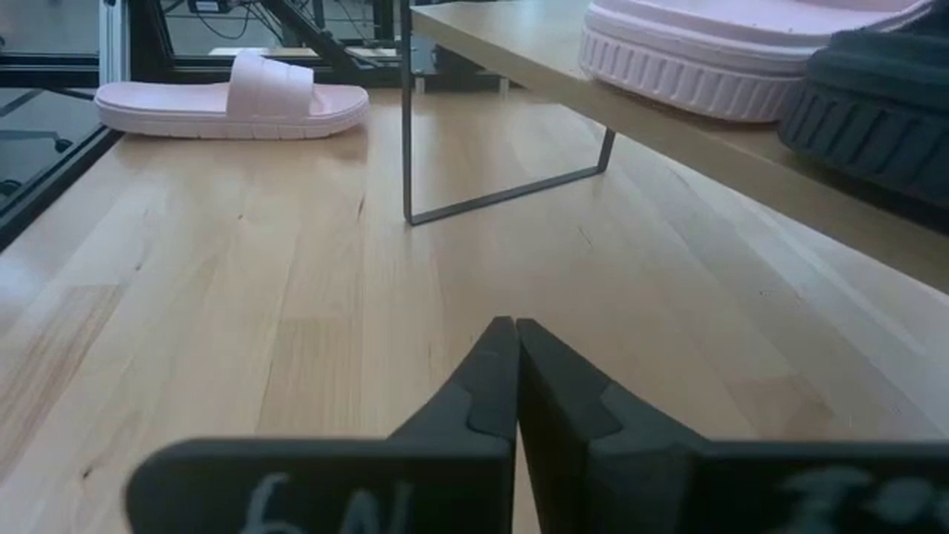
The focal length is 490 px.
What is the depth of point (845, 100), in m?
0.094
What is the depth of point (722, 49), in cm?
12.9
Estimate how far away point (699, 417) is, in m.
0.239
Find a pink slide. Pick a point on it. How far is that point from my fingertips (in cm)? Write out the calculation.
Where the fingertips would meet: at (521, 351), depth: about 10.9 cm
Pink slide: at (272, 104), depth: about 44.2 cm
Forward = object depth - fingertip depth = 44.2 - 10.9 = 33.3 cm
Right of the fingertips: about -19.7 cm
Down from the fingertips: about -17.0 cm
Distance = sqrt(forward^2 + right^2 + down^2) = sqrt(33.3^2 + (-19.7)^2 + (-17.0)^2) = 42.3 cm
